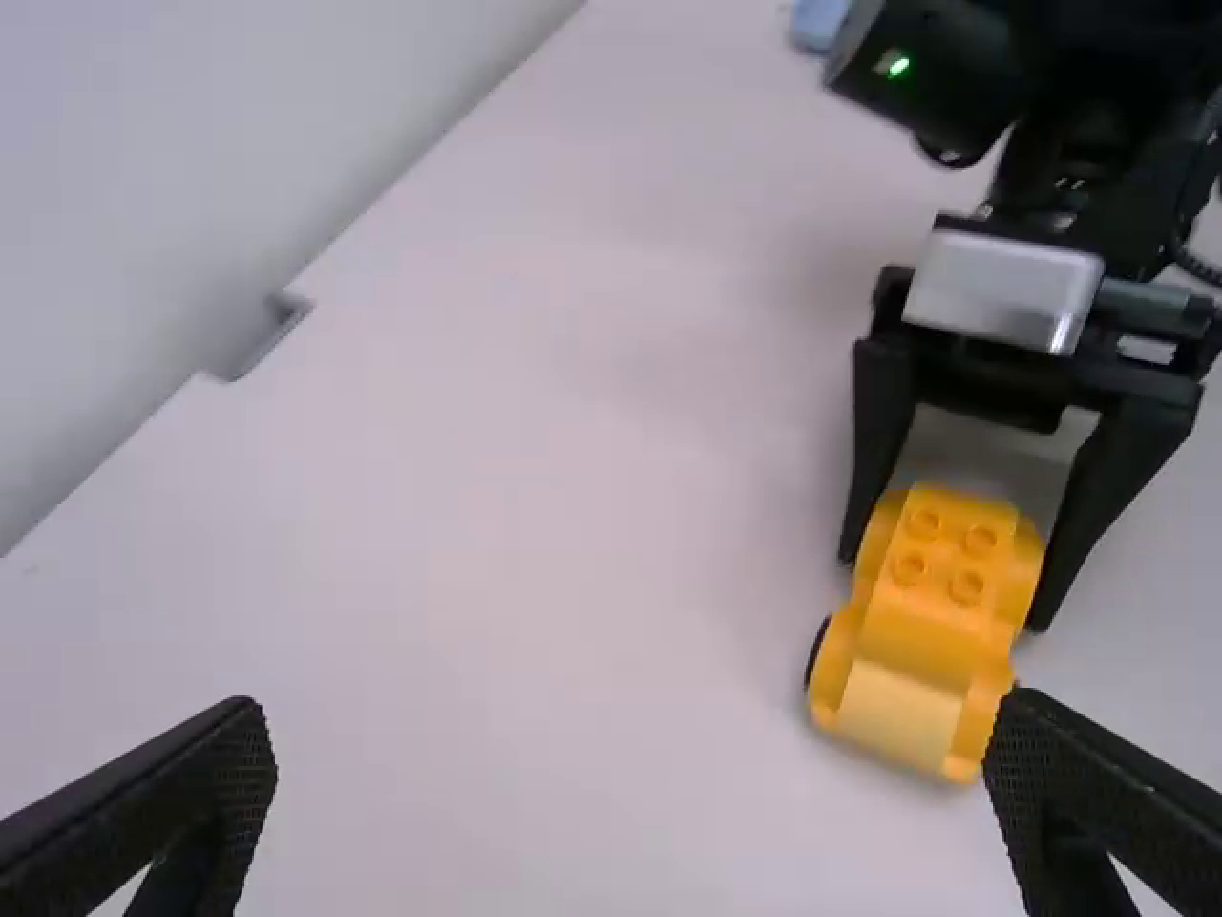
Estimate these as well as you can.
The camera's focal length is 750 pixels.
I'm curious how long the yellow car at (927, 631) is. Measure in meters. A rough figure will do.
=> Roughly 0.09 m
